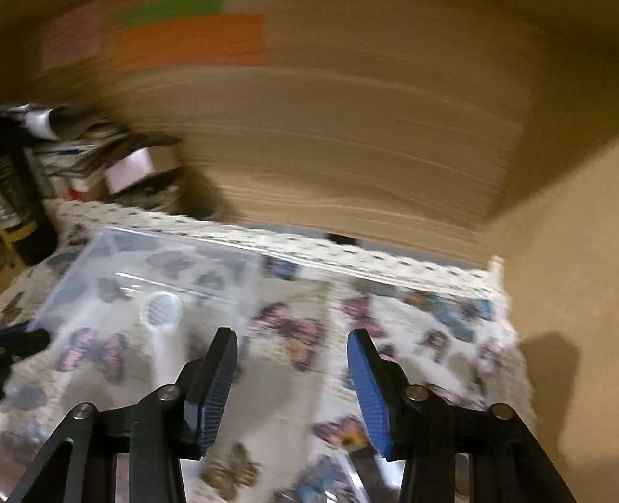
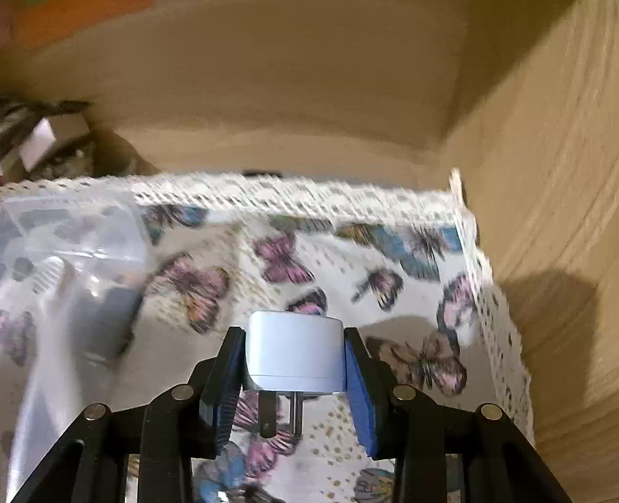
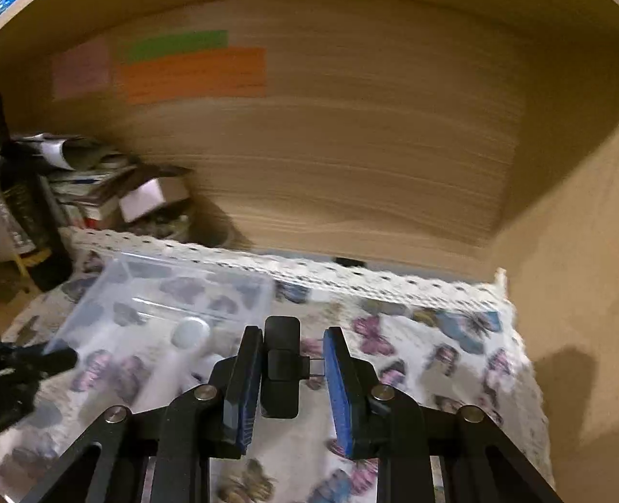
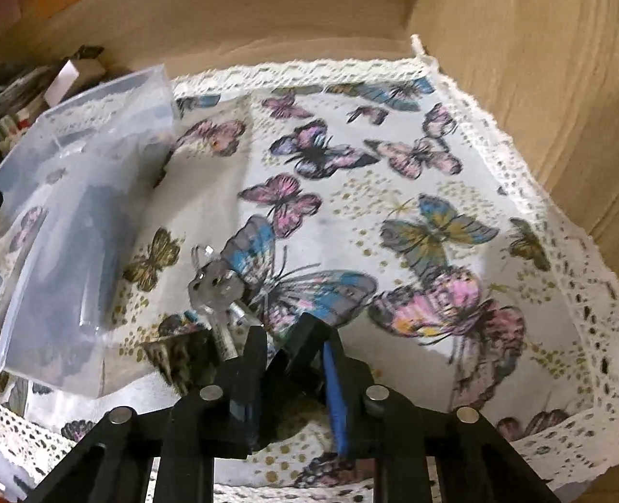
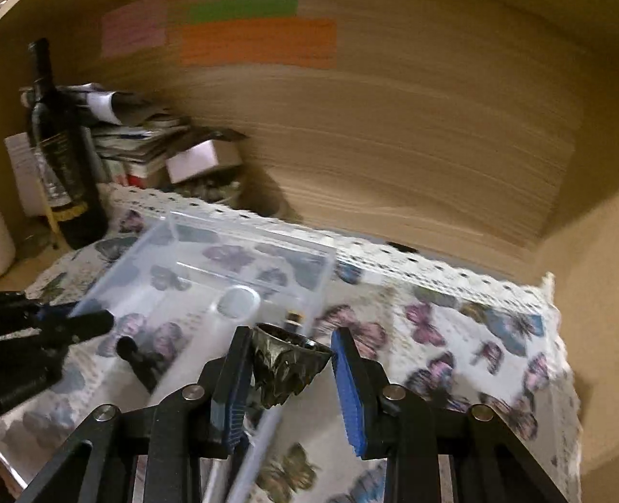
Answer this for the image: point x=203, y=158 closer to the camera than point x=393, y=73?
No
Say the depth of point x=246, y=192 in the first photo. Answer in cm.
Depth: 38.9 cm.
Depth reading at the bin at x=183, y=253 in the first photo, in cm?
I'd estimate 31.5 cm.
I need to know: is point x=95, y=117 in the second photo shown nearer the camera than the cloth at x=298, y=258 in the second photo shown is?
No
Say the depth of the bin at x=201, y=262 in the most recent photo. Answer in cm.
I'd say 30.4 cm.
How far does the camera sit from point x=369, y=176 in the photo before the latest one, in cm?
The depth is 19.9 cm.
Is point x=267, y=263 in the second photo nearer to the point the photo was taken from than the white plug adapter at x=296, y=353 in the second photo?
No
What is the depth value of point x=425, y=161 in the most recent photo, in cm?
It's about 32.6 cm away.
